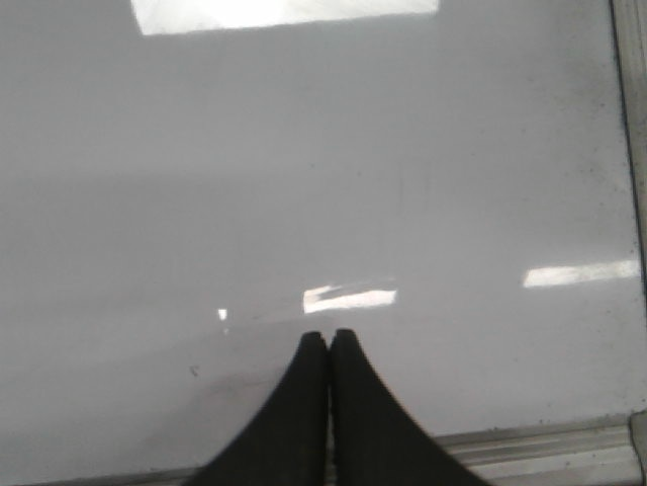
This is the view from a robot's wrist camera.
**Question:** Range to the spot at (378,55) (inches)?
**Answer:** ~6.0 in.

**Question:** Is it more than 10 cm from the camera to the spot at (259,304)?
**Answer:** Yes.

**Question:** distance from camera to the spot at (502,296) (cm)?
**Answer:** ~15.2 cm.

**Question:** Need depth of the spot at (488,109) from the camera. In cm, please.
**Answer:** ~15.5 cm.

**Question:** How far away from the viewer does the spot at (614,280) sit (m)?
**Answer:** ~0.155 m.

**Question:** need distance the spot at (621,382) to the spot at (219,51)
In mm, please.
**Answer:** ~158 mm.

